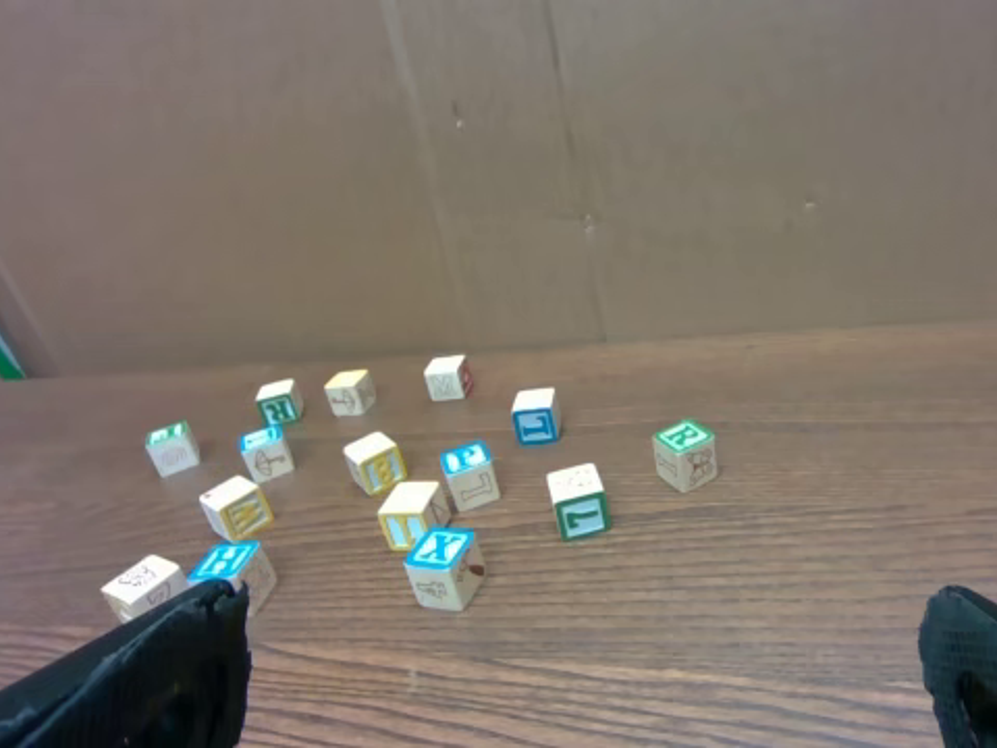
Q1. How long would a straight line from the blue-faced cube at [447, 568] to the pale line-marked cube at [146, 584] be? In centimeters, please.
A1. 17.9 centimeters

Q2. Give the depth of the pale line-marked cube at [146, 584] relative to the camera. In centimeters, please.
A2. 37.4 centimeters

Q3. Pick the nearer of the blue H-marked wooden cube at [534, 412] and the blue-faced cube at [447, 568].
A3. the blue-faced cube

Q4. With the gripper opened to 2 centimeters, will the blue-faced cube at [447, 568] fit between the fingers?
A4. no

